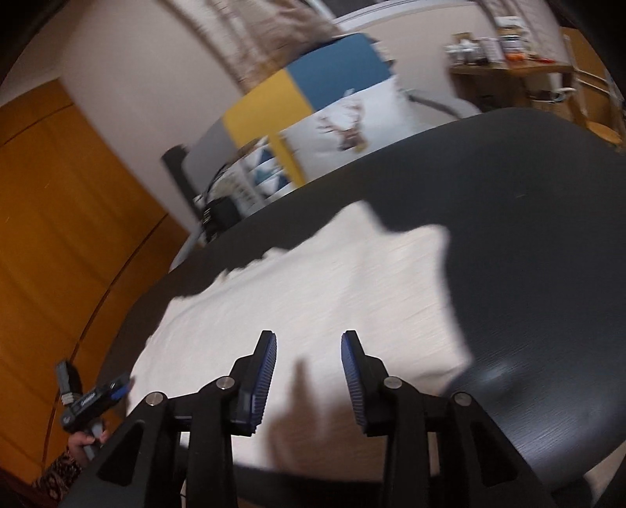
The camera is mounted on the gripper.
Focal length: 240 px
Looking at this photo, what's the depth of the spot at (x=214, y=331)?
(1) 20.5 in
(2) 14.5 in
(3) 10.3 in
(3)

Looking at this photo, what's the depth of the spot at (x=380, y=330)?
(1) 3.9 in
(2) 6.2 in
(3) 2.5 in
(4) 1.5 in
(2)

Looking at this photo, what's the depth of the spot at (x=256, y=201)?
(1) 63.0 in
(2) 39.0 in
(2)

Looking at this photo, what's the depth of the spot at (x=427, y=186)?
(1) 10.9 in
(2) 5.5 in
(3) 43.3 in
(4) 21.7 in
(1)

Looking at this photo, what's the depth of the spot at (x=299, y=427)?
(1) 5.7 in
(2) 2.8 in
(1)

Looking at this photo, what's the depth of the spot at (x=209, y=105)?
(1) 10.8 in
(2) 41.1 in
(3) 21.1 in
(2)

